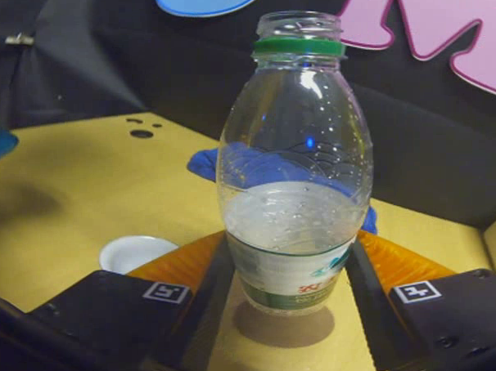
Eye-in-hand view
The bottle at (x=294, y=163) is roughly 2.4 inches across.
The bottle at (x=294, y=163) lies at roughly 3.6 inches from the camera.
